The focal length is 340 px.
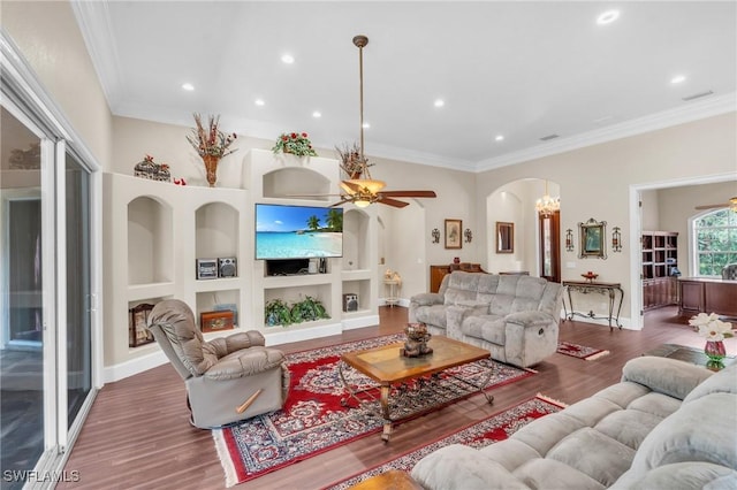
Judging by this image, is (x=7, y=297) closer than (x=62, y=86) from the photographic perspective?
Yes

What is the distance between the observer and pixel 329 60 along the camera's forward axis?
12.1ft

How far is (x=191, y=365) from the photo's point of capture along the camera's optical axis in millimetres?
2623

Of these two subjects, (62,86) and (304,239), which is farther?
(304,239)

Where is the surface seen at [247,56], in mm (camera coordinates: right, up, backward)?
(-1293, 2004, -3605)

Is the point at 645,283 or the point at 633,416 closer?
the point at 633,416

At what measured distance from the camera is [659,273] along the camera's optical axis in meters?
8.20

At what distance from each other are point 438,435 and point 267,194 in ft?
14.2

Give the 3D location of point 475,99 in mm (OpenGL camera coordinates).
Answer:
(1495, 2044, -4754)

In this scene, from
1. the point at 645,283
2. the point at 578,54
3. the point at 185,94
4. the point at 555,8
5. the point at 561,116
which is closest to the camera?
the point at 555,8

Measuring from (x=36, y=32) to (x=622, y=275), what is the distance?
25.1ft

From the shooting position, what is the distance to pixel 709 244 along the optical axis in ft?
26.1

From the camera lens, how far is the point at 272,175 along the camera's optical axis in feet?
18.5

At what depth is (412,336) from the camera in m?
3.17

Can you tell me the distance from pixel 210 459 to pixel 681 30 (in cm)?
552

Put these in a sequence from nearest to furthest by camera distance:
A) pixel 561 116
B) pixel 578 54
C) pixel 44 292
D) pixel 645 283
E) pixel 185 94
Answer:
pixel 44 292
pixel 578 54
pixel 185 94
pixel 561 116
pixel 645 283

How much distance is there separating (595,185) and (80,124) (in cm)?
741

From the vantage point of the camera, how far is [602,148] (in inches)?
240

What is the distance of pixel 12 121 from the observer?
183 centimetres

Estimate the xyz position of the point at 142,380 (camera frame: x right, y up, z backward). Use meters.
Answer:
(-2.55, -1.53, -3.82)

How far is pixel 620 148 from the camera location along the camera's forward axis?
5.86m

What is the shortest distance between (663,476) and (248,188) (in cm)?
517

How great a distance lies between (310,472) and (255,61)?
3891mm
